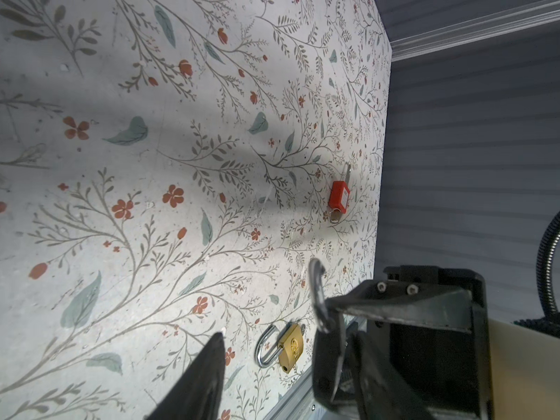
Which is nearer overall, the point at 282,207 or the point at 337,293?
the point at 282,207

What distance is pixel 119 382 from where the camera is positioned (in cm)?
16.8

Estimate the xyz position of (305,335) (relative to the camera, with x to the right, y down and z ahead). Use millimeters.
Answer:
(43, 195, 393)

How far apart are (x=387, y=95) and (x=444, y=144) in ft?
0.754

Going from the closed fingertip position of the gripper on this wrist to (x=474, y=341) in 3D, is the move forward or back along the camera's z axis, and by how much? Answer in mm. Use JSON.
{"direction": "forward", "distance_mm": 29}

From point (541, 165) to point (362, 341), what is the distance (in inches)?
30.47

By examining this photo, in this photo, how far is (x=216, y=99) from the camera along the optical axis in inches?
8.40

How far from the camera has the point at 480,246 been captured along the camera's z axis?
2.024ft

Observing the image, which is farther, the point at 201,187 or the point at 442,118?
the point at 442,118

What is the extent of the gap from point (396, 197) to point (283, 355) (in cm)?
59.7

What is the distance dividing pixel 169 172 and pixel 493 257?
78.2 centimetres

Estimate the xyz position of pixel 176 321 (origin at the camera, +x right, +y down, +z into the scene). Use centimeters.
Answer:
(-8.6, 8.7, 20.0)

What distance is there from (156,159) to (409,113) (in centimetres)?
77.1

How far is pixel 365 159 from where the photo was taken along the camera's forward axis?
1.865ft

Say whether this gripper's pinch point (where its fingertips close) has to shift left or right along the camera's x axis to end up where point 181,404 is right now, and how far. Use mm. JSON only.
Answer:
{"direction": "left", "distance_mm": 28}

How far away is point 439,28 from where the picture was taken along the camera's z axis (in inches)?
25.32

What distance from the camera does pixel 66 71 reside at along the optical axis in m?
0.134

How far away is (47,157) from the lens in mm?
131

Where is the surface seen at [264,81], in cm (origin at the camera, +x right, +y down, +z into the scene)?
(-1.7, -13.2, 26.0)

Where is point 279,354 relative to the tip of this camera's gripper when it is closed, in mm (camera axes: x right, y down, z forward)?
(-3, 130, 221)

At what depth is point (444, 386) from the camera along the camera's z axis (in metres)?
0.128

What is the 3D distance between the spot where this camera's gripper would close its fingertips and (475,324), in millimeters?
110

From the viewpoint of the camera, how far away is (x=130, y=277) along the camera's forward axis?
6.63 inches

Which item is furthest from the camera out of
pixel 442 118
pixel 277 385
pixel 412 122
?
pixel 412 122

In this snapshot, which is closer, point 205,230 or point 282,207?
point 205,230

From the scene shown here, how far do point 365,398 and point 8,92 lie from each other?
0.655ft

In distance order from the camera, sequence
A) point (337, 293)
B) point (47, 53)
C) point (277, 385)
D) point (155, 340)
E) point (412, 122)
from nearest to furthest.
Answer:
1. point (47, 53)
2. point (155, 340)
3. point (277, 385)
4. point (337, 293)
5. point (412, 122)
